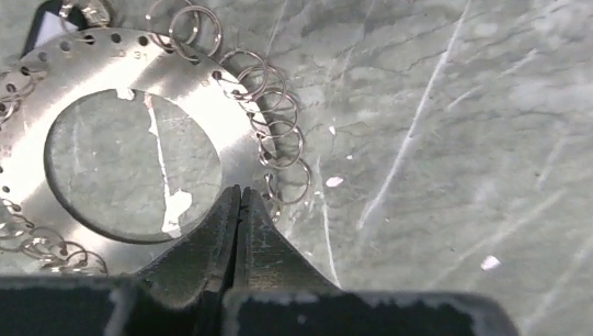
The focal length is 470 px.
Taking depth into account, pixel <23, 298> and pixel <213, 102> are 18.9 centimeters apart.
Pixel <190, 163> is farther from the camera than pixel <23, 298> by 19.8 centimeters.
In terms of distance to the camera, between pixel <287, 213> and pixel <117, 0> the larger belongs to pixel <287, 213>.
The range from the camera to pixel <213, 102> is 21.6 centimeters.
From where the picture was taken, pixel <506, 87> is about 22.5 centimeters away.
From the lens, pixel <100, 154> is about 22.4 centimeters away.
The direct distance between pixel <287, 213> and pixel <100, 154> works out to 9.9 centimeters.
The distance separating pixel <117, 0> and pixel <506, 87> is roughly 17.9 centimeters.
